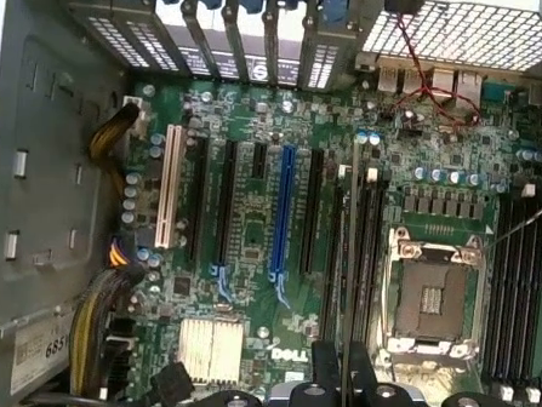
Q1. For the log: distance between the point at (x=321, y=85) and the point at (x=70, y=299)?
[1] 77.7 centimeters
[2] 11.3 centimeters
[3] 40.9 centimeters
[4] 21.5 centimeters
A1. 4

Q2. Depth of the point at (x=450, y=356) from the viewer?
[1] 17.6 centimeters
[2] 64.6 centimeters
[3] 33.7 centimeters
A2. 3

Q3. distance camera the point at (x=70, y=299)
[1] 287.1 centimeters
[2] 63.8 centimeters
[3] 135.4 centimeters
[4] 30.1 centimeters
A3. 4

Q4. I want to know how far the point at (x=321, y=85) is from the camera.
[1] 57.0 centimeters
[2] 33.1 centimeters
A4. 2

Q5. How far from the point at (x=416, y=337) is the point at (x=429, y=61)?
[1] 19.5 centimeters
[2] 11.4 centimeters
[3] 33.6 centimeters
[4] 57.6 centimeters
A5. 1

